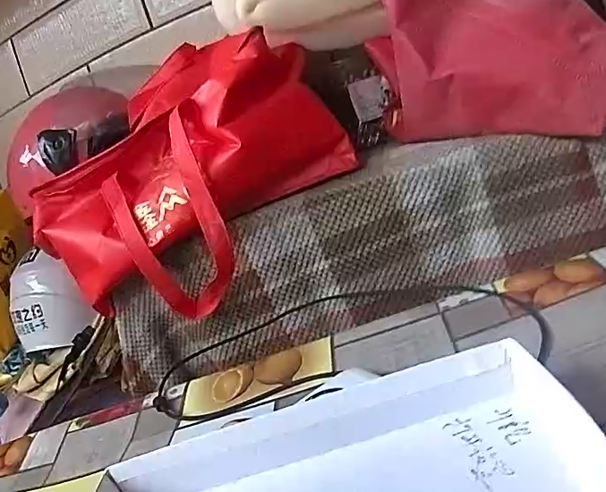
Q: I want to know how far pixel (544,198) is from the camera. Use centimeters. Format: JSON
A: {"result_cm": 54}
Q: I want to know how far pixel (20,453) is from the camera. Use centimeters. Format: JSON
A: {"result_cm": 54}
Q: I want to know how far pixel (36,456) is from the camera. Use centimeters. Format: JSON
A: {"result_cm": 52}
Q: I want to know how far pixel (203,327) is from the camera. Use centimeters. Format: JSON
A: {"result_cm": 66}
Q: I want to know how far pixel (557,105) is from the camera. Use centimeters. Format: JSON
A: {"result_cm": 50}
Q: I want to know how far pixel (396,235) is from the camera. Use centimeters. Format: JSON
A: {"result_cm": 60}
